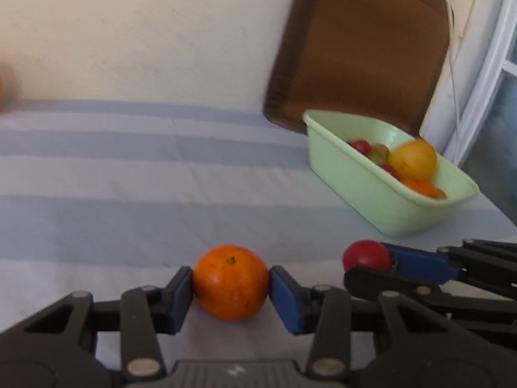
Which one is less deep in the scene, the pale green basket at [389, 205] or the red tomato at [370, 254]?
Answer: The red tomato.
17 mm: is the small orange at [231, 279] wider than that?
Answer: Yes.
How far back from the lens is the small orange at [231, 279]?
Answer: 14.2 cm.
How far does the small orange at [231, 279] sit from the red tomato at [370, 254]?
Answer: 7.9 cm.
